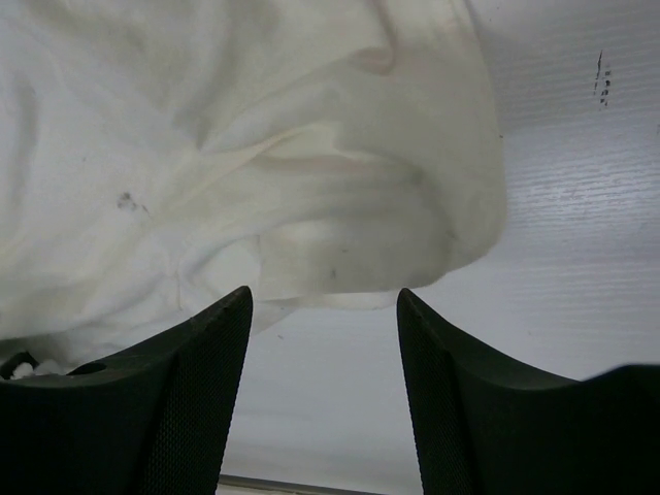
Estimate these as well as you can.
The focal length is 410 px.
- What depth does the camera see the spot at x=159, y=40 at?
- 187 mm
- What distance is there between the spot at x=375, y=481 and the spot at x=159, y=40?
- 367 mm
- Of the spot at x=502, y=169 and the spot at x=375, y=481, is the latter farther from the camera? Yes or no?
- Yes
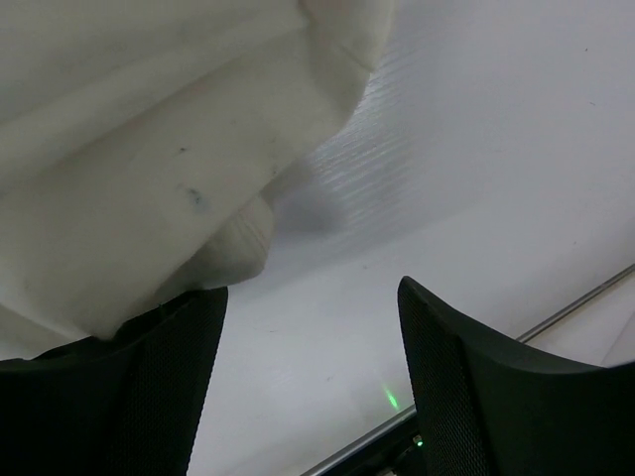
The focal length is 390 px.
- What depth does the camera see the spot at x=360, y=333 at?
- 218 mm
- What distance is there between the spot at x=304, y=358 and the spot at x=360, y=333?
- 34 mm
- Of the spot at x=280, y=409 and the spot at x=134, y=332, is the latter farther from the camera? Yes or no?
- No
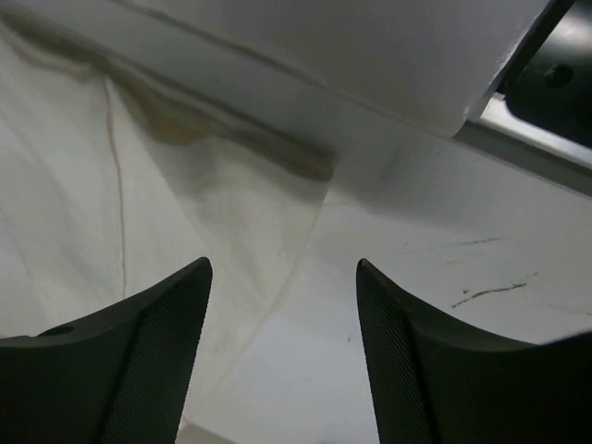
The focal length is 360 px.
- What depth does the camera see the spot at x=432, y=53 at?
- 107 mm
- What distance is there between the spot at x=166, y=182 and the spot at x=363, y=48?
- 129 mm
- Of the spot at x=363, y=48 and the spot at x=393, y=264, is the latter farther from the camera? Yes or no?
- Yes
